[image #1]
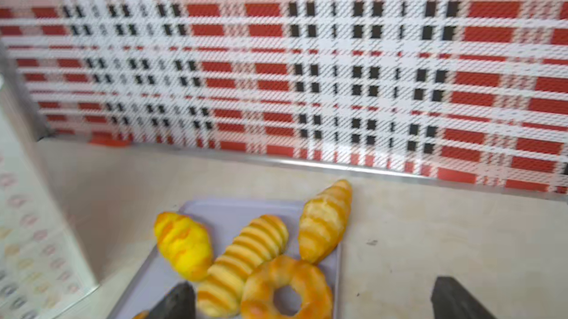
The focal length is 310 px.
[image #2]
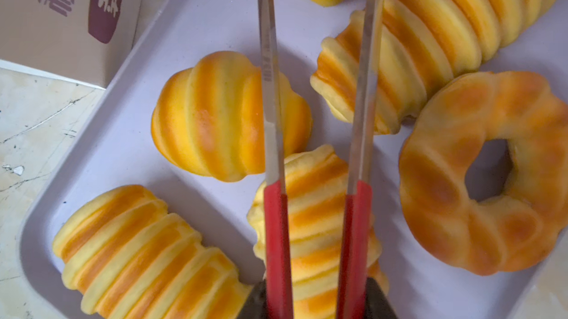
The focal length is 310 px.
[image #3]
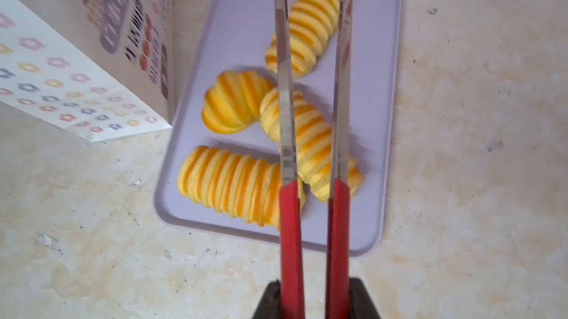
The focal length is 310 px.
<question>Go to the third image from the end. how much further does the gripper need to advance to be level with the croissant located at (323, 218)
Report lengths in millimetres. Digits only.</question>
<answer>258</answer>
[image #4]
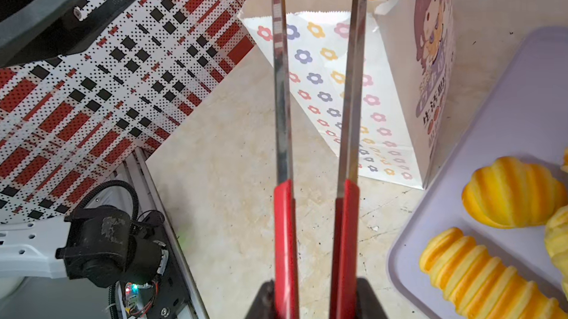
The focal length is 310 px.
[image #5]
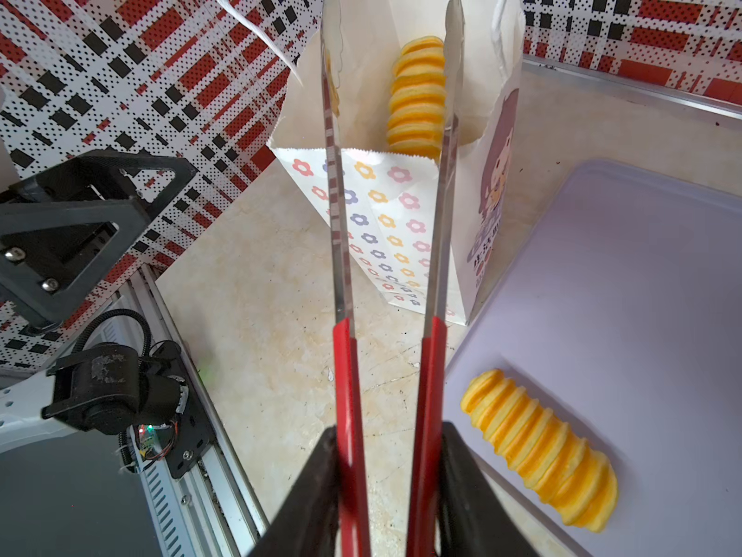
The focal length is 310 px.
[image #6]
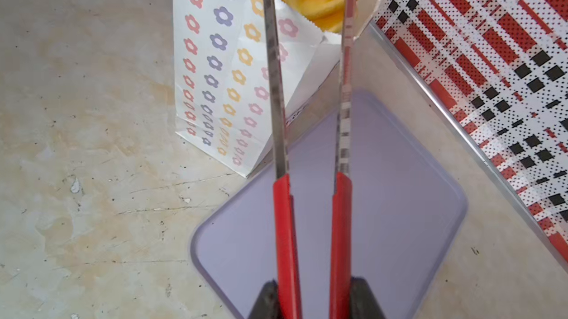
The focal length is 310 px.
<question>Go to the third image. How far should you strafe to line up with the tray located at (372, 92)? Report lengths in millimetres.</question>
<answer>79 right</answer>
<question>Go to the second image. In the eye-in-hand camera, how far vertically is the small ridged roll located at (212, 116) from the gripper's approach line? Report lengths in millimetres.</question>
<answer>27 up</answer>
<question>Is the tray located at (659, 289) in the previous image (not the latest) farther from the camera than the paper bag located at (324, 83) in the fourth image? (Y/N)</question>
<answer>Y</answer>
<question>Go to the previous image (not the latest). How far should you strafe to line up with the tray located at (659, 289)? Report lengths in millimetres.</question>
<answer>292 right</answer>
